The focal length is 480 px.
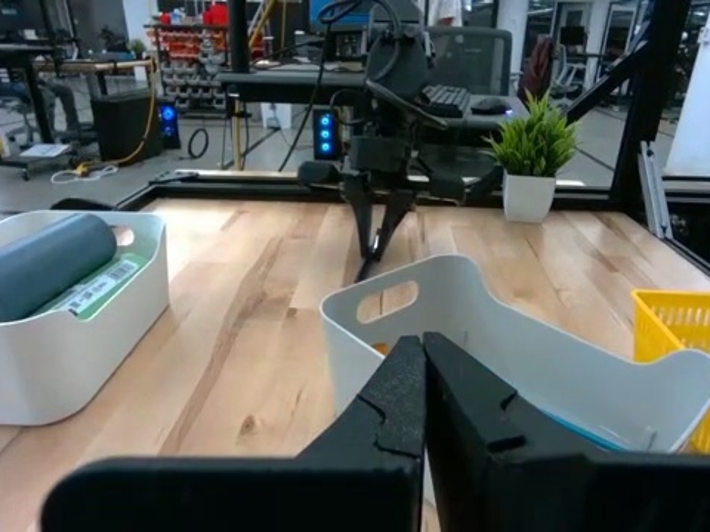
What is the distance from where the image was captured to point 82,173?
3267 millimetres

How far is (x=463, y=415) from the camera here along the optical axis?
0.221ft

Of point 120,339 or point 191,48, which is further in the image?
point 191,48

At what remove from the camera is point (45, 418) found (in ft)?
1.00

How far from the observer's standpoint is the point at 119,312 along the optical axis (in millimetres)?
351

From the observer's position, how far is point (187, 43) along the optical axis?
3.59 m

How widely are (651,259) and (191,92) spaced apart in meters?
3.79

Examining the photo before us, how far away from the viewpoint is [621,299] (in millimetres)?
470

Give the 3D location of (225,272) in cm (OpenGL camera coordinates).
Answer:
(-13.8, -0.7, -51.9)

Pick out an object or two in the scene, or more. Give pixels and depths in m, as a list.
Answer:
- dark tube (24, 269): 0.332 m

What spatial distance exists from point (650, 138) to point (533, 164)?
0.635ft

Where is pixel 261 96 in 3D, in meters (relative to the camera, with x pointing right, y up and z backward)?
(-0.232, 0.421, -1.202)

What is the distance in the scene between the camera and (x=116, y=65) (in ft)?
10.59

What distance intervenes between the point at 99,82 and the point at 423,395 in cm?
404.4

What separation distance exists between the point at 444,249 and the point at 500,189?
208 millimetres

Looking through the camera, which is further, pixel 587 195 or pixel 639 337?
pixel 587 195

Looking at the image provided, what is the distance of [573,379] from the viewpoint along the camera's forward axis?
0.31 m

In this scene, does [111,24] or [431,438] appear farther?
[111,24]
